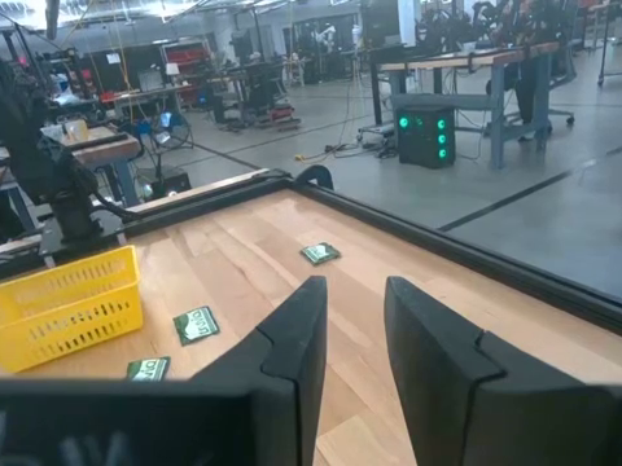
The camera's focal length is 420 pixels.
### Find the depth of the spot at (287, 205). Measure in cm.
73.6

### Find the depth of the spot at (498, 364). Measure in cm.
6.2

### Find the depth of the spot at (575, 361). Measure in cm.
30.5

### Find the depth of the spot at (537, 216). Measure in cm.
229.0

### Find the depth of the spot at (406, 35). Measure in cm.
322.9

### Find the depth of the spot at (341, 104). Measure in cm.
445.3

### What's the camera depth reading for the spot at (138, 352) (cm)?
40.8

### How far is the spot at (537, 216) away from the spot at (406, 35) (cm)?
180.3

